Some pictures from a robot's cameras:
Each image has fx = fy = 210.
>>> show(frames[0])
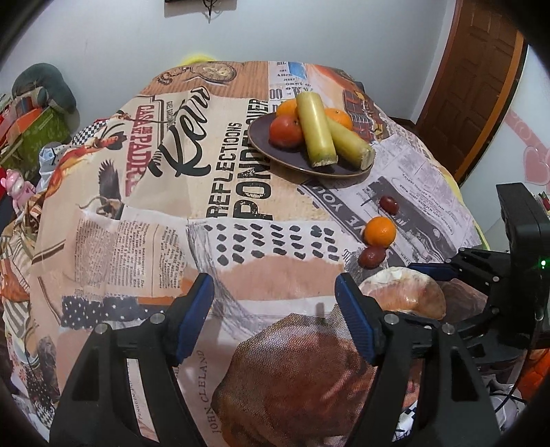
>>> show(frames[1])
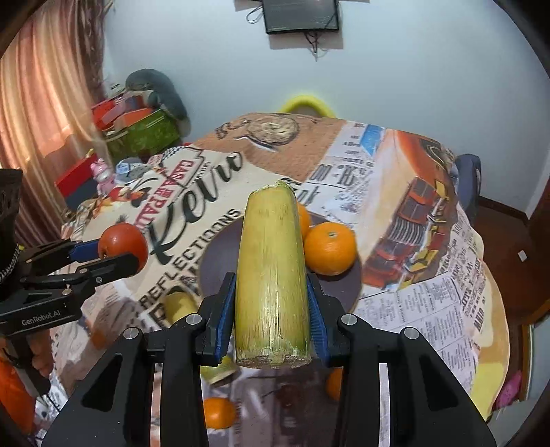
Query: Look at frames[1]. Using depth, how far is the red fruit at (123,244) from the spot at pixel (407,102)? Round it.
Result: approx 136cm
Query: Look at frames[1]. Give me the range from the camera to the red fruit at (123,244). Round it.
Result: It's roughly 14cm from the lens.
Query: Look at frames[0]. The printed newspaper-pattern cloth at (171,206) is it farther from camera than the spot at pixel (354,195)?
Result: nope
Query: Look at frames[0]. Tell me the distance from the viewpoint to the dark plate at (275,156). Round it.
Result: About 26cm.
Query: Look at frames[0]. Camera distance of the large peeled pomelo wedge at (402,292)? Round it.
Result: Close to 15cm.
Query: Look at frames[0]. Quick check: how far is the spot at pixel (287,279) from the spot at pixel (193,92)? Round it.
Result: Around 40cm.
